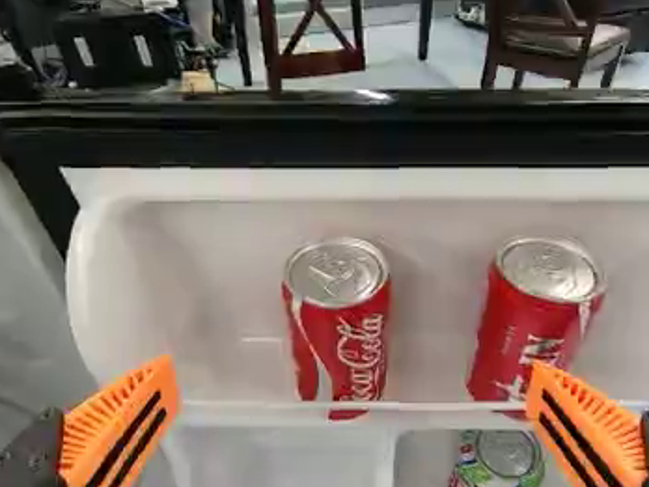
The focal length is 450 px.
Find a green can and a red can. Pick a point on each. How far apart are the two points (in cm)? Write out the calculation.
Green can: at (495, 482), depth ≈ 33.7 cm
Red can: at (336, 278), depth ≈ 22.7 cm
Gap across the image ≈ 19.4 cm
Depth gap = 33.7 − 22.7 = 11.0 cm
Distance = √(gap across the image² + depth gap²) = √(19.4² + 11.0²) = 22.3 cm
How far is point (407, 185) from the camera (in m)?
0.227
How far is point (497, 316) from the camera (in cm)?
24.1
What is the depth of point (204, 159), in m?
0.226
